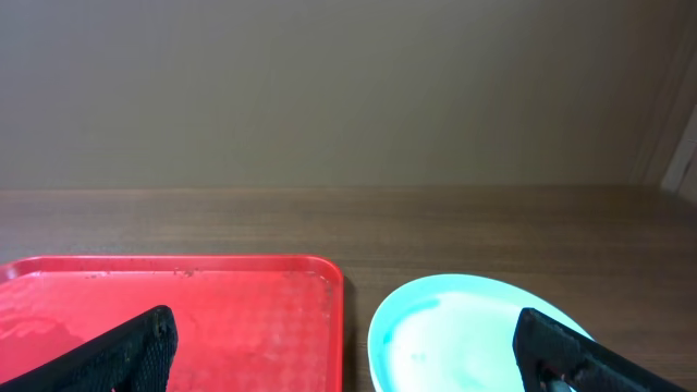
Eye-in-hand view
Would the hand remain short of the red tray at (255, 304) following a 90 mm forward move along its axis?
A) Yes B) No
Answer: A
which way to nudge the arm for the red tray, left or right
A) left B) right
Answer: A
